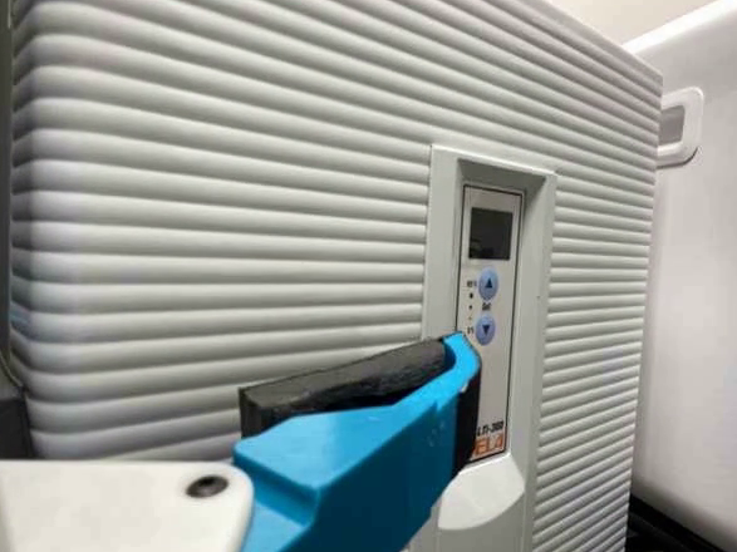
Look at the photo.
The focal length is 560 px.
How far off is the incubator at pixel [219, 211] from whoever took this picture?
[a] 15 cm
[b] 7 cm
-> a
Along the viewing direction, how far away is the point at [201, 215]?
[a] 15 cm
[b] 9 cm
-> a
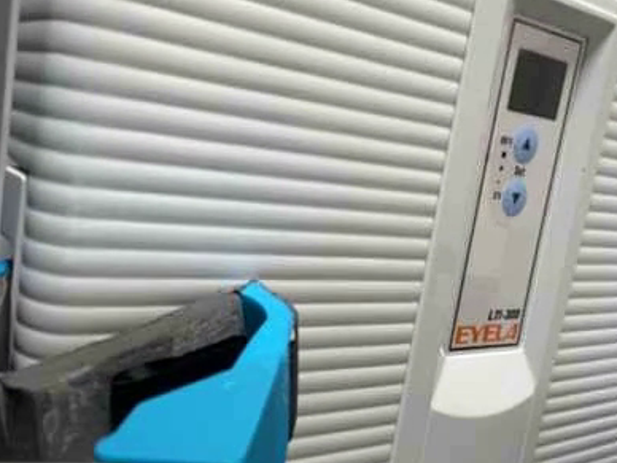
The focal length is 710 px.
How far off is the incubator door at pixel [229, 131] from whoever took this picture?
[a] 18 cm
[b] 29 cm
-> a
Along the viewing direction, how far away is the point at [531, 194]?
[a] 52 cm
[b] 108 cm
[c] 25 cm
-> c
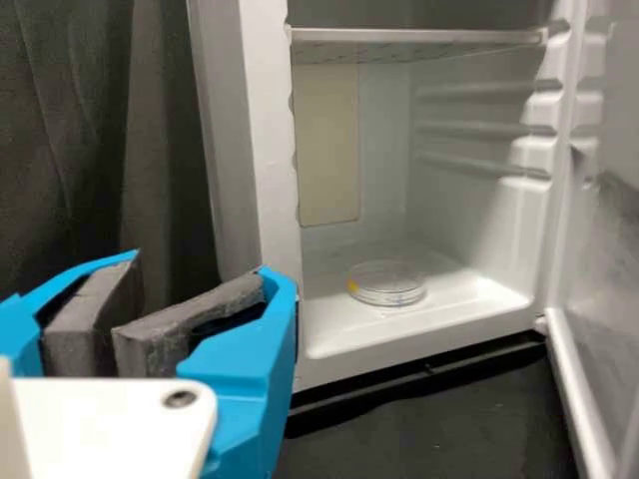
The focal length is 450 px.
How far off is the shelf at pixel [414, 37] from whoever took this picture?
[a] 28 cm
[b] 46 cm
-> a
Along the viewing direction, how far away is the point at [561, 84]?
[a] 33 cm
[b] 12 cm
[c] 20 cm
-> a
